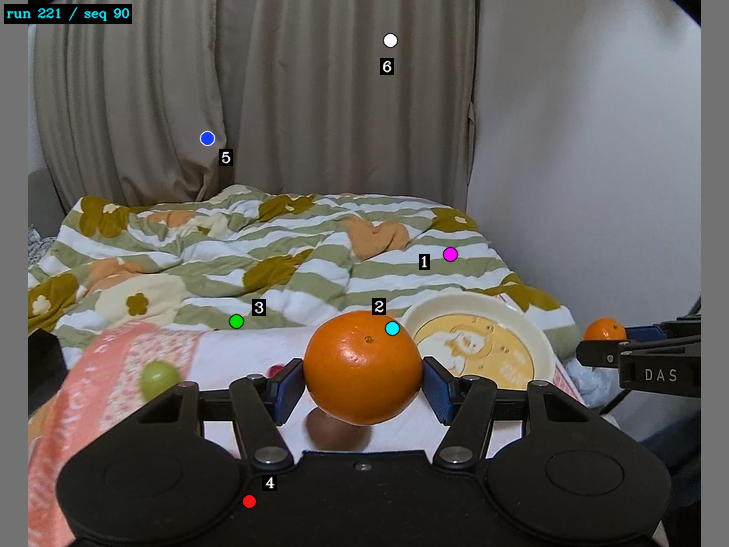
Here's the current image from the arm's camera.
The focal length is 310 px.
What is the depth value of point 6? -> 101.2 cm.
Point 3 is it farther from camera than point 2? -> Yes.
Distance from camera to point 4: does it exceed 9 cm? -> No.
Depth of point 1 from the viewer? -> 93.0 cm.
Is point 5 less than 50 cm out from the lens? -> No.
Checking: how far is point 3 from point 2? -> 58.6 cm.
